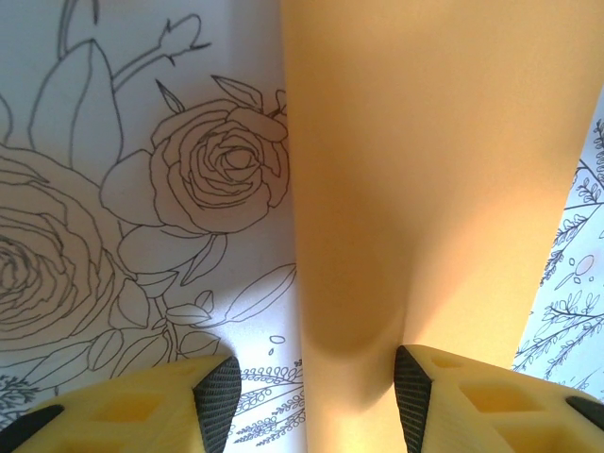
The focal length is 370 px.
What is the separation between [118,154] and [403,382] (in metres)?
0.08

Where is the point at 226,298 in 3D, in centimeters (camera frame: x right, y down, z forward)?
(-1.7, 1.6, 8.2)

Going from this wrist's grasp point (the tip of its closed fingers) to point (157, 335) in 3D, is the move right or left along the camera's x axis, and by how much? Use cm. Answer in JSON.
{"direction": "left", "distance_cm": 3.4}

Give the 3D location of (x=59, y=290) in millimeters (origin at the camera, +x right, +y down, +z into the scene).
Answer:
(-45, 12, 67)

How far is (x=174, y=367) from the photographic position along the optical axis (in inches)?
3.09

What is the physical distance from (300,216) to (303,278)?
16 millimetres

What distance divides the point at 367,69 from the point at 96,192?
0.05 m

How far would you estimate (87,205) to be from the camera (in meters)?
0.06

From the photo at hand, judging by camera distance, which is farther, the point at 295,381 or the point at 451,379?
the point at 295,381

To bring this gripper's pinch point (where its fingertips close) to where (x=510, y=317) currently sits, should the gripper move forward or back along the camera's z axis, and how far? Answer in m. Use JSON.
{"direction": "forward", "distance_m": 0.036}

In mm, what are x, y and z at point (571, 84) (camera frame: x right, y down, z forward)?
(70, -38, 96)

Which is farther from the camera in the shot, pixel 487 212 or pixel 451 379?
pixel 487 212

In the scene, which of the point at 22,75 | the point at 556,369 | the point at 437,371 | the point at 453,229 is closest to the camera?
the point at 22,75

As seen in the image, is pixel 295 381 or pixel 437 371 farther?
pixel 295 381

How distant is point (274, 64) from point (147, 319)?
0.06 m

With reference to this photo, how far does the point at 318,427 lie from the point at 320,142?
8.7cm

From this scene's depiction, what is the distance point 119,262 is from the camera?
6.9 cm

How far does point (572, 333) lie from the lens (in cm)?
15.7

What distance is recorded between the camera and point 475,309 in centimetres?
11.8

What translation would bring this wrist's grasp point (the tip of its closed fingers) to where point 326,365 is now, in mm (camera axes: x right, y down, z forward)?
(4, 4, 7)

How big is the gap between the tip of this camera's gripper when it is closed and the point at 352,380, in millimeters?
19

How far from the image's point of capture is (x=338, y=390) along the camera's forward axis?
105 mm

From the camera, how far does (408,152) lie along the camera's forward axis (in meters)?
0.08

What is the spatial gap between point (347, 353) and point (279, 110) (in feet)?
0.22

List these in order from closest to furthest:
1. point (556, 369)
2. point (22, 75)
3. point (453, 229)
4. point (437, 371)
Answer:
point (22, 75) < point (437, 371) < point (453, 229) < point (556, 369)

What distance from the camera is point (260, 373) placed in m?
0.10

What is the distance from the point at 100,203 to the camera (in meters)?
0.06
